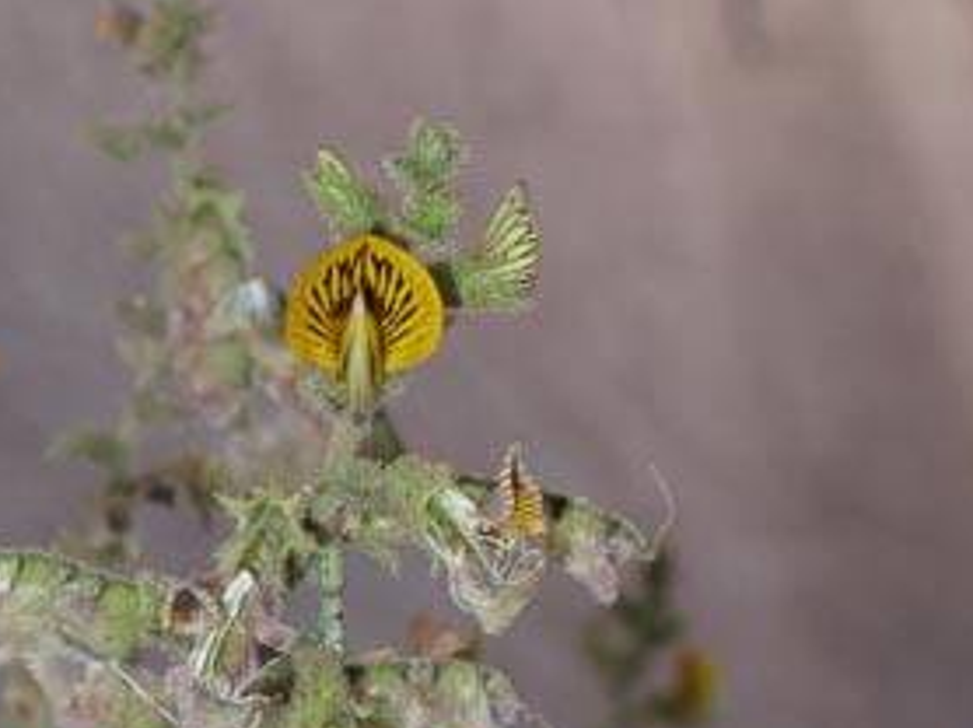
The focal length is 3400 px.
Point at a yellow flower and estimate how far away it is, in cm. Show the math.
Position in the image: (365, 316)
Edge pixels: (351, 411), (390, 239)
Size in the image = sqrt((390 - 351)^2 + (411 - 239)^2) = 176 px
True size ≈ 1.1 cm
Distance from the camera = focal length * true size / size in the image = 3400 * 1.1 / 176 = 21.3 cm
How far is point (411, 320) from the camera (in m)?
0.21
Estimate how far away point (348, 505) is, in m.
0.21
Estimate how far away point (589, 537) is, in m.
0.21
